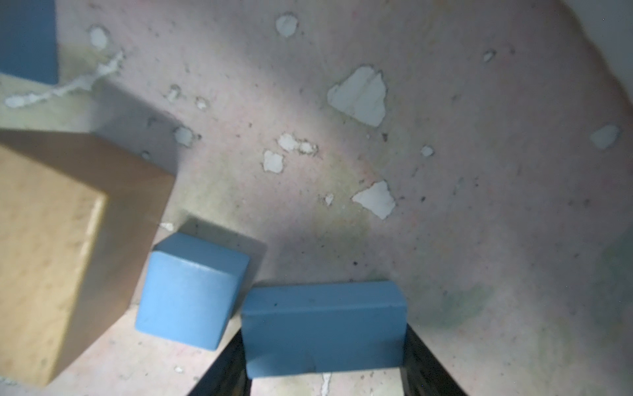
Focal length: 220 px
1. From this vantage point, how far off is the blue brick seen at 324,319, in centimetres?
8.0
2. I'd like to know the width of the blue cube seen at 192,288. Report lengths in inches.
1.2
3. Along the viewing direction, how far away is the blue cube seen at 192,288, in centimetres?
7.5
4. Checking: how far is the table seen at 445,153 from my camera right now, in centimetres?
8.6
